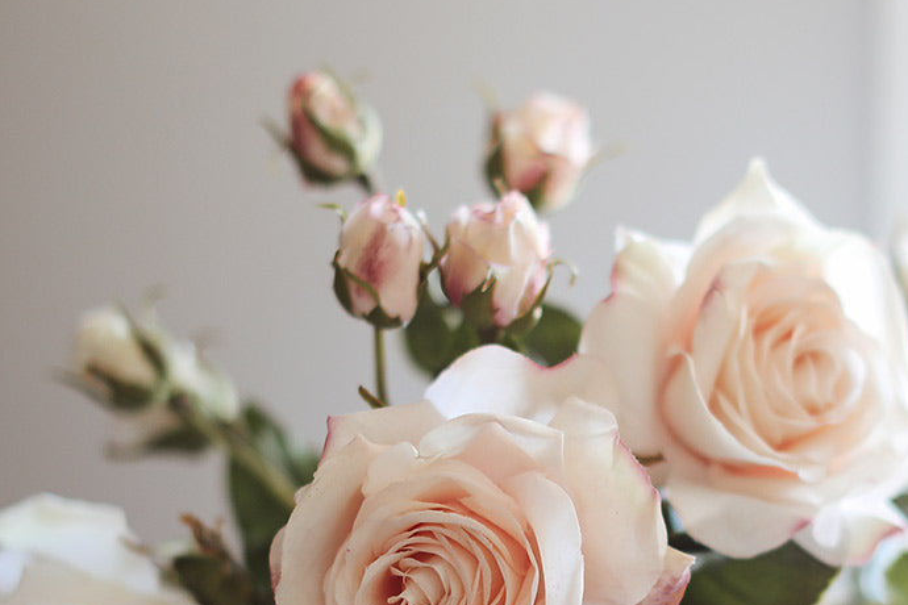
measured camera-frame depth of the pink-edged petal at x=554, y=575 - 55 centimetres.
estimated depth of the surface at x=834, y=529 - 64 centimetres.
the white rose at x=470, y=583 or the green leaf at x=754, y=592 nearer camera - The white rose.
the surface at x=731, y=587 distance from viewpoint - 68 centimetres.
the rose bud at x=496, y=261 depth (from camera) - 62 centimetres.
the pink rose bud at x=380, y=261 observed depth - 62 centimetres.
